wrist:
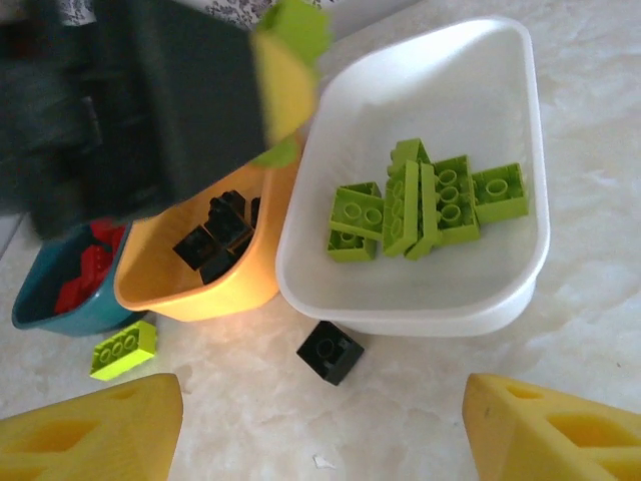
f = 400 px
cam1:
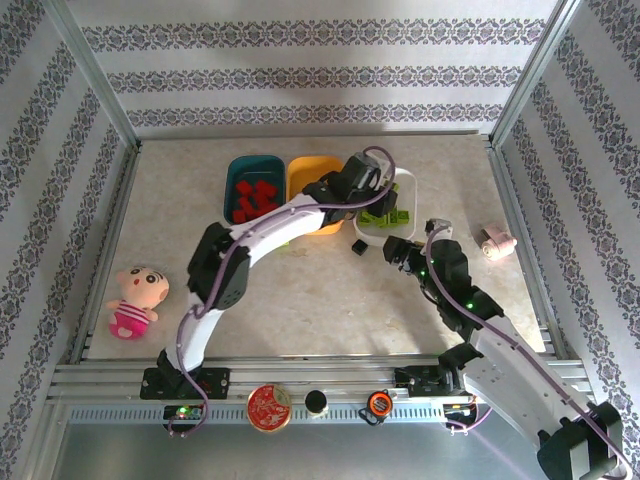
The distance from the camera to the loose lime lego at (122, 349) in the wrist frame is 369 mm.
